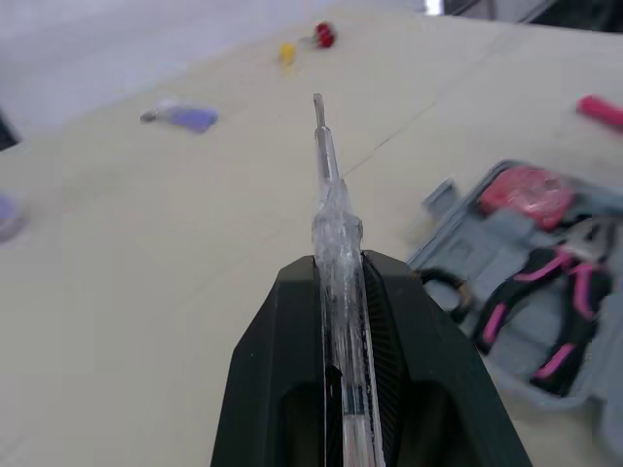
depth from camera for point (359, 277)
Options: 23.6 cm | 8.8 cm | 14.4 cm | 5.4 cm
8.8 cm
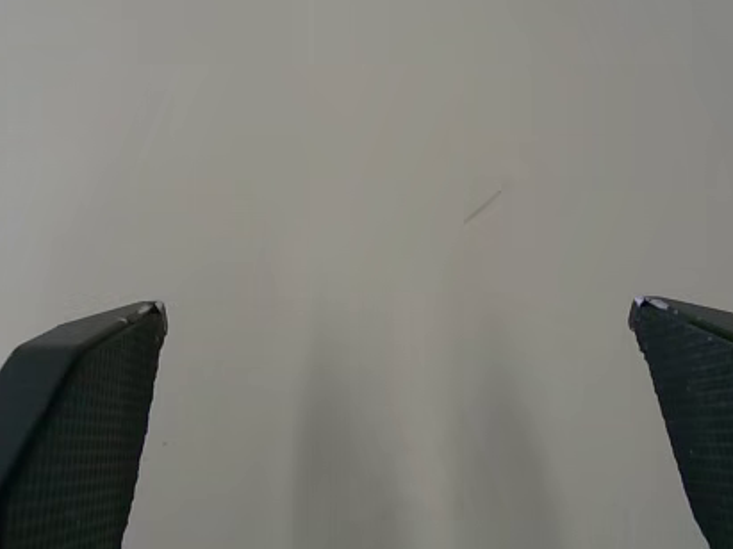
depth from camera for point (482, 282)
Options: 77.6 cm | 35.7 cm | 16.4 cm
16.4 cm
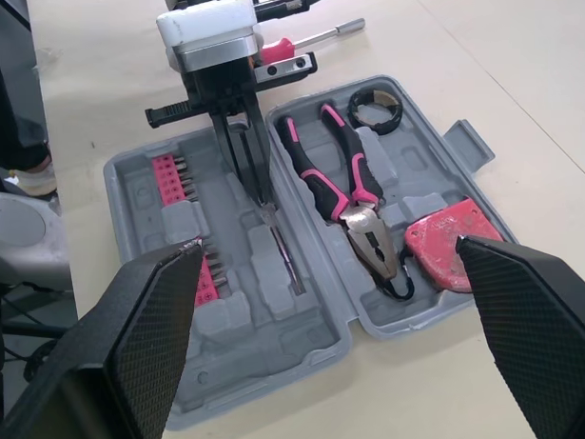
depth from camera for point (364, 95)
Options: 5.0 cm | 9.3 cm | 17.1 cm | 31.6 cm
31.6 cm
